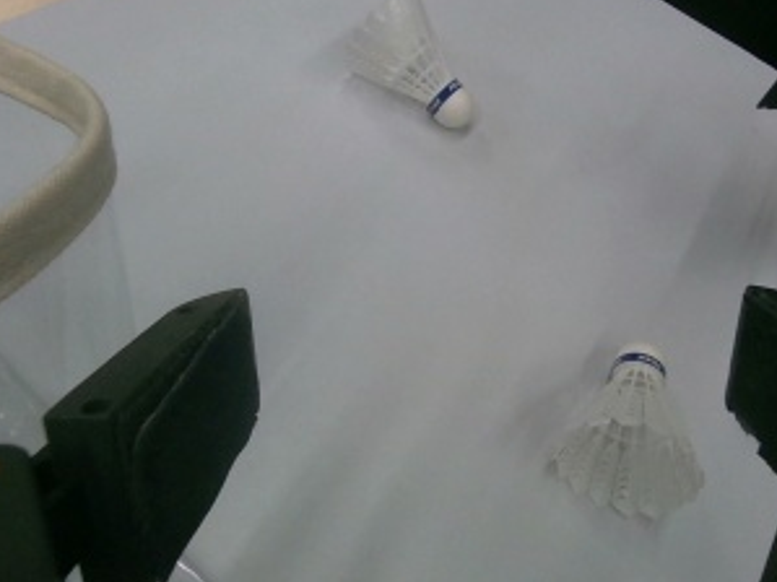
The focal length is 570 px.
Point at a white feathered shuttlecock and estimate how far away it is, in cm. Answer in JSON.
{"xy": [624, 461], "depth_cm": 27.4}
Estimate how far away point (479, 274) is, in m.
0.311
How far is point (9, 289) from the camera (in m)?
0.080
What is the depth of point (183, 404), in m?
0.070
